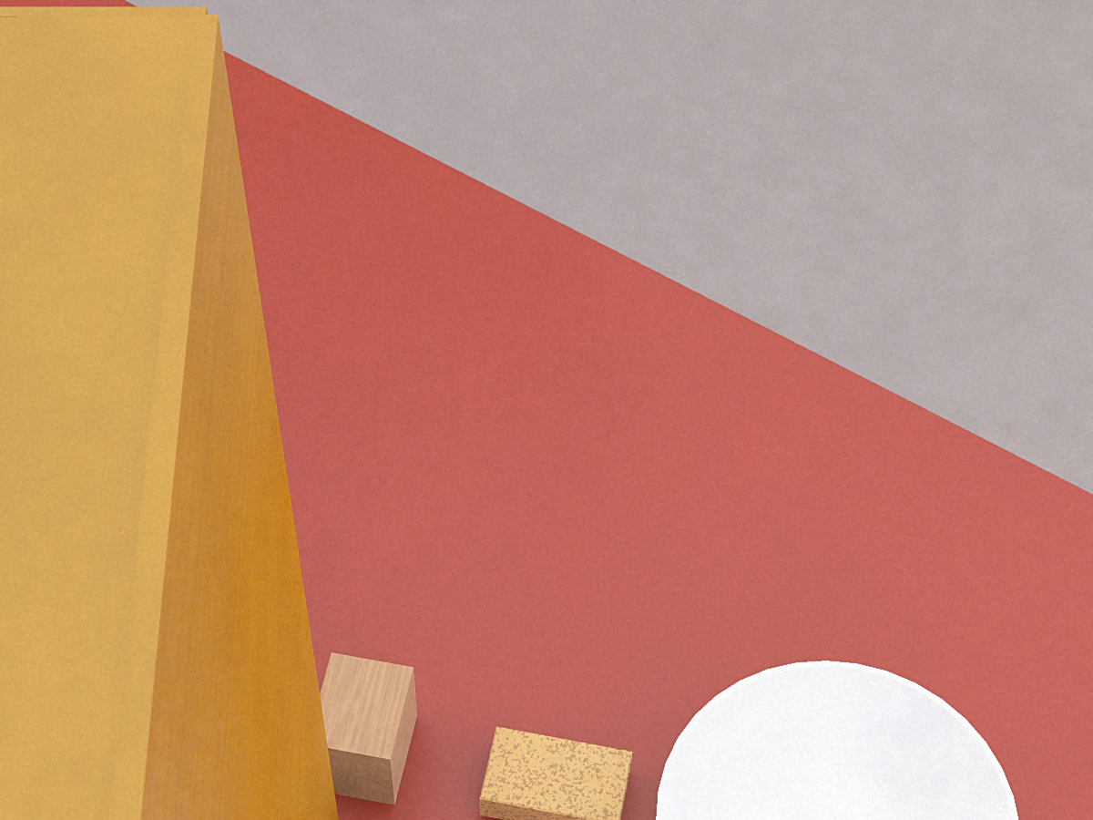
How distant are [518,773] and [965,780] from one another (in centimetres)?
21.6

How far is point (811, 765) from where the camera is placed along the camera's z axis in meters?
1.094

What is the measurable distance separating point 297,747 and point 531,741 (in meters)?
0.253

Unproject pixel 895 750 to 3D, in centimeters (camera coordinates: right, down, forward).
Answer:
(17.2, 16.8, 108.6)

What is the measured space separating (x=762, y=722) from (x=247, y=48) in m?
1.386

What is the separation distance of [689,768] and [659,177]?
1216 millimetres

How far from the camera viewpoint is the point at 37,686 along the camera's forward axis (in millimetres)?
499

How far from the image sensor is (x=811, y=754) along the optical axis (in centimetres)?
109.4

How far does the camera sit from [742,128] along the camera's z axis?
7.362ft

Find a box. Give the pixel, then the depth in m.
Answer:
[553, 779], 1.076 m

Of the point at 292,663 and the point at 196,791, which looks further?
the point at 292,663

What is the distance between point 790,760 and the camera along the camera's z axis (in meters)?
1.093

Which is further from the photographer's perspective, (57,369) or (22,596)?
(57,369)

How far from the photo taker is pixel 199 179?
584mm

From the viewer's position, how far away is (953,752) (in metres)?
1.068

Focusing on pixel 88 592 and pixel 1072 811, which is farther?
pixel 1072 811

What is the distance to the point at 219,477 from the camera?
61.7 cm

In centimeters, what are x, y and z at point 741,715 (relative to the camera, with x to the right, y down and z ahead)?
(9.6, 14.9, 107.8)
